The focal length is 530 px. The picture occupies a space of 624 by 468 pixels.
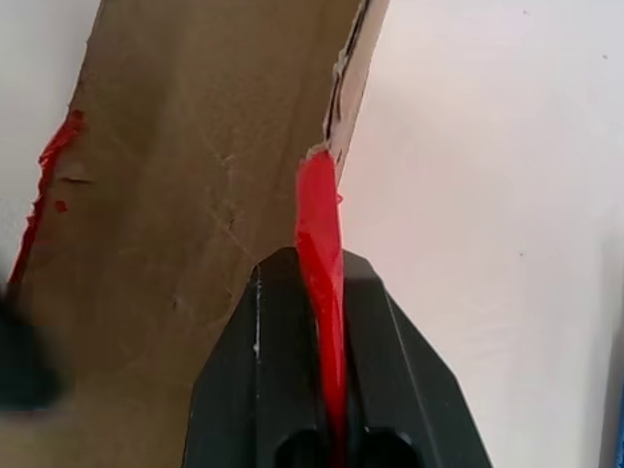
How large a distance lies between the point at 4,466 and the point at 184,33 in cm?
10.1

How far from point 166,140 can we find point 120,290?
34 millimetres

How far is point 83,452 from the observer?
0.359 ft

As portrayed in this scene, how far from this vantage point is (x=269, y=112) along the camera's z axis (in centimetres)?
11.4

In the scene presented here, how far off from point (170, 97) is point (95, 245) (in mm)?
36

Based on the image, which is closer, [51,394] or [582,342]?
[51,394]

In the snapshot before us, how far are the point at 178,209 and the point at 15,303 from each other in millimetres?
40

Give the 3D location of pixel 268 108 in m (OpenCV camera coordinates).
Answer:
(-0.010, -0.028, 0.114)

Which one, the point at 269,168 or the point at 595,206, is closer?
the point at 269,168

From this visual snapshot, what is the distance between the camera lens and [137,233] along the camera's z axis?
0.11m

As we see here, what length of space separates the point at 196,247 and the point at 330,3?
2.42 inches

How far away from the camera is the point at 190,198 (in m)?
0.11

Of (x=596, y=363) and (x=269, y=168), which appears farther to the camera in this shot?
(x=596, y=363)

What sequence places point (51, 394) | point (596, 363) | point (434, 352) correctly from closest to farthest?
point (434, 352)
point (51, 394)
point (596, 363)

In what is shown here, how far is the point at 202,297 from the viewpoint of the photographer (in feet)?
0.38

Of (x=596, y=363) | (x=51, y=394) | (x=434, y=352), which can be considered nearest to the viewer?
(x=434, y=352)

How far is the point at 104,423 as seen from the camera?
11.0 cm

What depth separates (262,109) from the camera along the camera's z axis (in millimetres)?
114

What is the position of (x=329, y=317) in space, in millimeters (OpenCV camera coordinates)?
(2, 10, 65)

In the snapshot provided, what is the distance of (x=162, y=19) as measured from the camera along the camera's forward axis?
11.3 cm

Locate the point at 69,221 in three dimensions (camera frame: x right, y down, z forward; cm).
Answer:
(-5.3, -0.3, 11.2)

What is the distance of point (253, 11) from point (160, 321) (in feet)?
0.23

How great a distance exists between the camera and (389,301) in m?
0.07
